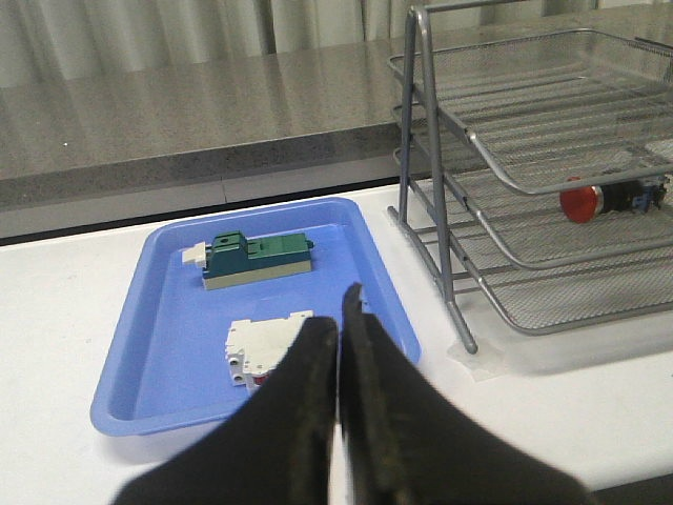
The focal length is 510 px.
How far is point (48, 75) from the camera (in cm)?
117.8
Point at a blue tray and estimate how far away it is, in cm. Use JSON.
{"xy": [164, 378], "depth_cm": 45.9}
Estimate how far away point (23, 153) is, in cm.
75.7
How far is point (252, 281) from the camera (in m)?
0.57
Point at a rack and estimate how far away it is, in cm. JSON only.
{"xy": [517, 121], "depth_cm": 49.6}
